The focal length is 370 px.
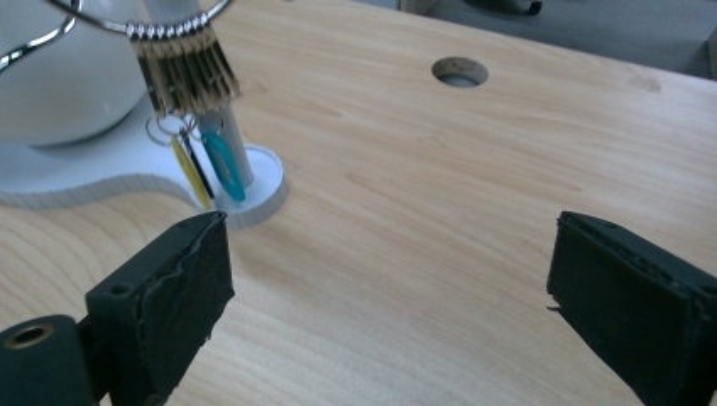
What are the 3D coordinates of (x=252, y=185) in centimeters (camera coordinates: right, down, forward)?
(-6.4, -1.1, 22.5)

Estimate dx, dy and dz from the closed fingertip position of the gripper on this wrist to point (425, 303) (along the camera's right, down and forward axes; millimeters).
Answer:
(26, 46, 78)

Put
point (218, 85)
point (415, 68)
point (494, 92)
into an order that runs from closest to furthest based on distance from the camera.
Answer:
point (218, 85)
point (494, 92)
point (415, 68)

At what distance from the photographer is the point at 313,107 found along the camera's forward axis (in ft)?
0.964

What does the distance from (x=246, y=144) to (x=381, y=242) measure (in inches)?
5.06

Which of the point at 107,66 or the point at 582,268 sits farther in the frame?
the point at 107,66

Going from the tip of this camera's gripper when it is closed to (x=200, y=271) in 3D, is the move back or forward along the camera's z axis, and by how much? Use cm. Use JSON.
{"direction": "back", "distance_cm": 3.7}

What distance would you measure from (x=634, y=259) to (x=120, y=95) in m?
0.273

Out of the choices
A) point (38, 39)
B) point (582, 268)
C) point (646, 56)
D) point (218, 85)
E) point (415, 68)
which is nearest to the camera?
point (582, 268)

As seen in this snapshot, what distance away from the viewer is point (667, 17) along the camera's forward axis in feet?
5.289

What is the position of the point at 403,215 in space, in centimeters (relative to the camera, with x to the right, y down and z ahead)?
(2.8, 0.8, 22.5)

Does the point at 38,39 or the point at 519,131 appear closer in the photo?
the point at 38,39

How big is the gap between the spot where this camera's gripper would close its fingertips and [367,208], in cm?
11.7

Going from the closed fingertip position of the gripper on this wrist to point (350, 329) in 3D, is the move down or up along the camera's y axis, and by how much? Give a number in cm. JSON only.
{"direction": "down", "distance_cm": 5.6}

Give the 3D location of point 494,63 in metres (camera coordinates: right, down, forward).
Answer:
(0.124, -0.126, 0.332)

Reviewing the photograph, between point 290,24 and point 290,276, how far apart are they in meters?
0.293

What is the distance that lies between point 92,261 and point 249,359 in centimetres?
11.4

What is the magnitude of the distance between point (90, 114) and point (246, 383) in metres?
0.185

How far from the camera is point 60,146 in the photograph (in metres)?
0.250

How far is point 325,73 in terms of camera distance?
12.79 inches

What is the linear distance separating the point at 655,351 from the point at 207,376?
171 millimetres

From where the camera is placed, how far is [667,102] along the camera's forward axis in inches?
11.56

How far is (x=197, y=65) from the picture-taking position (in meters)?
0.156

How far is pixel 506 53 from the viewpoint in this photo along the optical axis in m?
0.343

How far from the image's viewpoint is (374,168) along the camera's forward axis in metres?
0.251

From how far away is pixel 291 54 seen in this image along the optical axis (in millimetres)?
346

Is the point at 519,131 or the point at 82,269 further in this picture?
the point at 519,131
